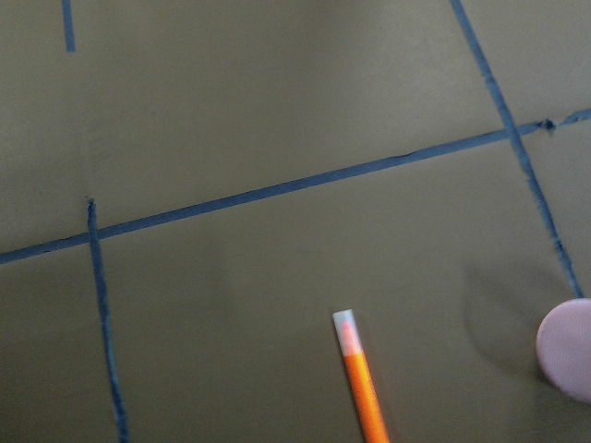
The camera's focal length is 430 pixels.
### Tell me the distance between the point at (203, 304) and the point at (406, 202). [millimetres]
~202 millimeters

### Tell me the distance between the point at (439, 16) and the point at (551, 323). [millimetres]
~305 millimeters

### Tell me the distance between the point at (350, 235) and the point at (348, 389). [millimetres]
~129 millimeters

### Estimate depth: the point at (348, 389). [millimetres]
~353 millimeters

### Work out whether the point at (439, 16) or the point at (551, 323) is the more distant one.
The point at (439, 16)

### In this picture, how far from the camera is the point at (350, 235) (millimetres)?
~382 millimeters

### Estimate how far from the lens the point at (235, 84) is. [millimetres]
~429 millimeters

